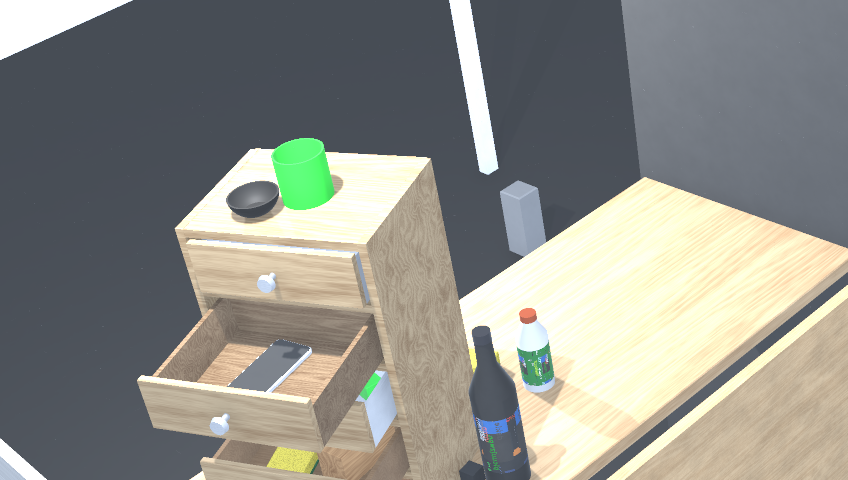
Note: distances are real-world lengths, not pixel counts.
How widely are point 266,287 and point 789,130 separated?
1165 mm

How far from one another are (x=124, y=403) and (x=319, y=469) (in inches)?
78.54

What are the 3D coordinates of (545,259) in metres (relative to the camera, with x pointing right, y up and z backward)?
(0.248, -0.040, -2.911)

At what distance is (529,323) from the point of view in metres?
2.489

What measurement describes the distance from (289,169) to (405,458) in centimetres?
50.0

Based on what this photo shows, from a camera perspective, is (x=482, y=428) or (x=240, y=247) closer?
(x=240, y=247)

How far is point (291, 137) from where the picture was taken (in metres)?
5.409

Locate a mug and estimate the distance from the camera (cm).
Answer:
(303, 174), 209.3 cm

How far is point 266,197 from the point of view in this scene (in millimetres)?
2160

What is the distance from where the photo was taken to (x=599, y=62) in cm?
548.7

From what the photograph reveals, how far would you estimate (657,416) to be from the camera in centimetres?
245.9

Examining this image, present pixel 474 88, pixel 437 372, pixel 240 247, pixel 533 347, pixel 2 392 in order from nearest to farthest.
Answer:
pixel 240 247, pixel 437 372, pixel 533 347, pixel 2 392, pixel 474 88

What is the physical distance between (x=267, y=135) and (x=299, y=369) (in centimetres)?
338.6

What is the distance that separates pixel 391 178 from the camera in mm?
2159

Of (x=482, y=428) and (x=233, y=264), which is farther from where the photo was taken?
(x=482, y=428)

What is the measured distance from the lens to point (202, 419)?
6.689ft

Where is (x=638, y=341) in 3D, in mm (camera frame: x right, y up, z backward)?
(395, -187, -2626)

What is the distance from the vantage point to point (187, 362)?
7.038 ft
